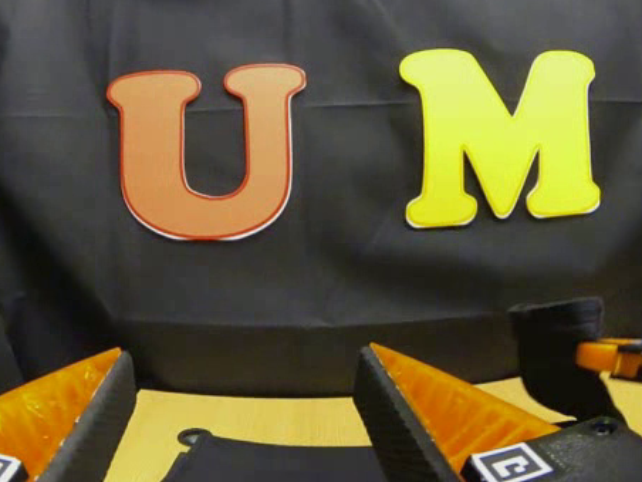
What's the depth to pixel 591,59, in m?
Roughly 0.596 m from the viewpoint.
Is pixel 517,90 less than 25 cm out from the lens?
No
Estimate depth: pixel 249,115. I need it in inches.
It's roughly 24.6 in from the lens.
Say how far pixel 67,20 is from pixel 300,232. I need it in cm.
Around 55.0 cm.
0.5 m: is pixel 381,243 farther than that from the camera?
Yes
